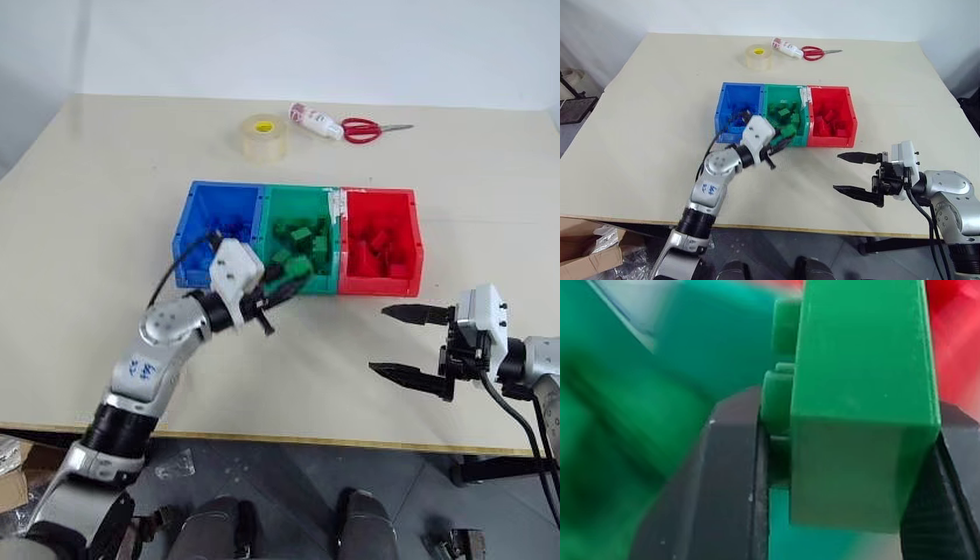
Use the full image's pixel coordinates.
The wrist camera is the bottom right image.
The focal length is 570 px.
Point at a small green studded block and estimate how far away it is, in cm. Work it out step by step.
Position in the image: (859, 392)
Edges: (762, 391), (939, 402)
Apparent span = sqrt((939 - 762)^2 + (402 - 391)^2) = 177 px
Real span: about 2.5 cm
Depth = focal length * real span / apparent span = 570 * 2.5 / 177 = 8.1 cm
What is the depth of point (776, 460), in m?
0.083
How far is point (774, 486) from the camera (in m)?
0.085
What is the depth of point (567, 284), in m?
0.256
